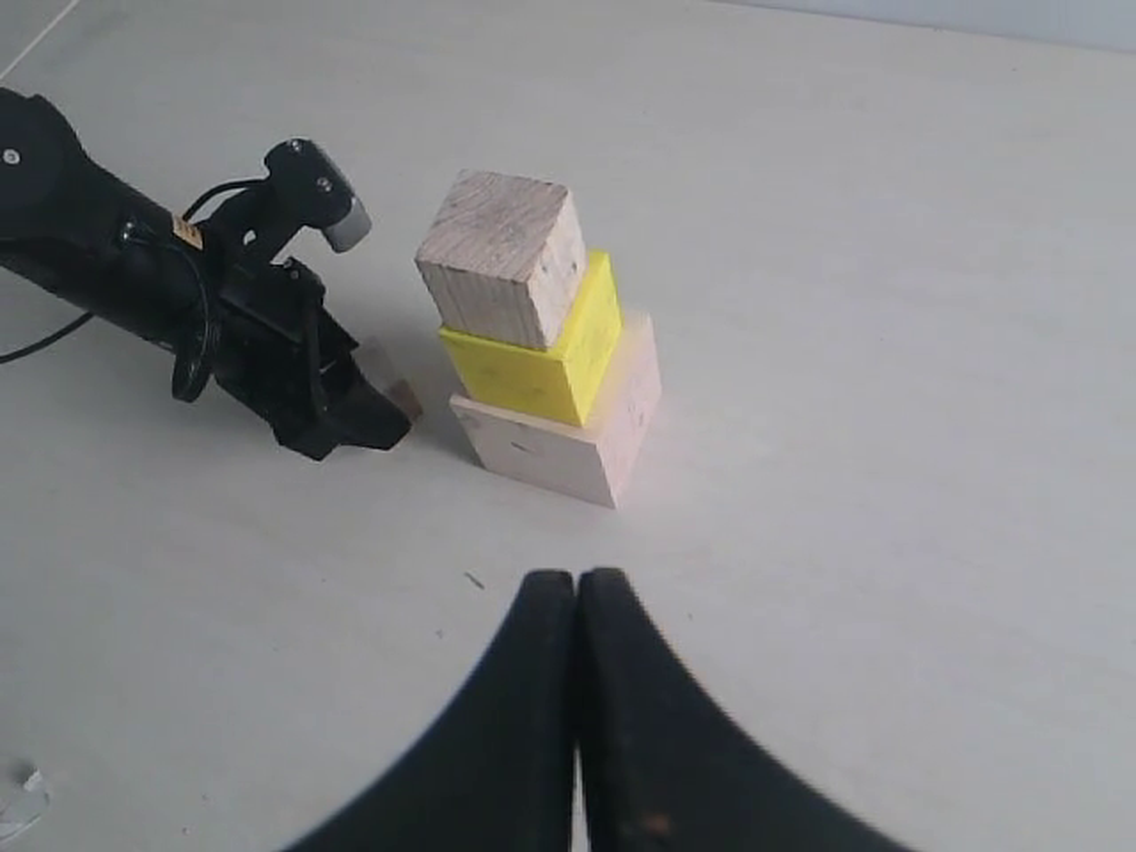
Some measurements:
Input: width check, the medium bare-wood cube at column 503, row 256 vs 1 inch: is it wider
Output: Yes.
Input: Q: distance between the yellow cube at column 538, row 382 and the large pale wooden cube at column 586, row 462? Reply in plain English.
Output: Around 2.6 inches.
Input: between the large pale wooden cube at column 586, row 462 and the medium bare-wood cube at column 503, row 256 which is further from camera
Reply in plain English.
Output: The large pale wooden cube, it's more distant.
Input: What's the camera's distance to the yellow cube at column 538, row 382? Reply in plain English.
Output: Approximately 15.3 inches.
